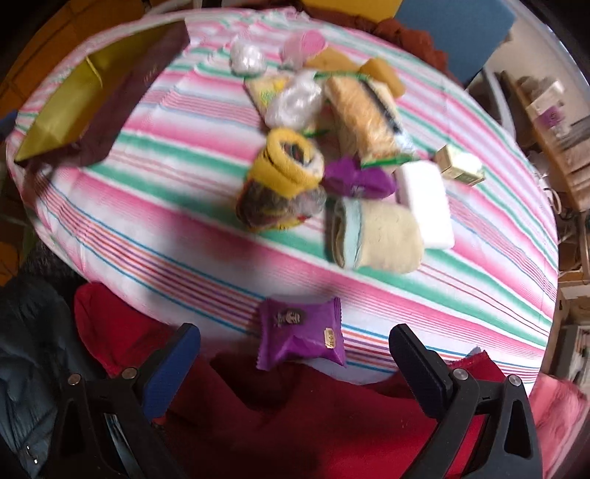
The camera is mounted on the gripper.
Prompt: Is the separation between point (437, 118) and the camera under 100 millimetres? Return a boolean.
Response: false

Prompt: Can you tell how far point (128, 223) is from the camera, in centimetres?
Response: 17.5

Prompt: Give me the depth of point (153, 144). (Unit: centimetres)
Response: 18.8

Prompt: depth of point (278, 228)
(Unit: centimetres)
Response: 18.2

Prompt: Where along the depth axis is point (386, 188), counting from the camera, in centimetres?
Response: 16.1

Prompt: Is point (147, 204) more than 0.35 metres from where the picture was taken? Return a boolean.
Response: false

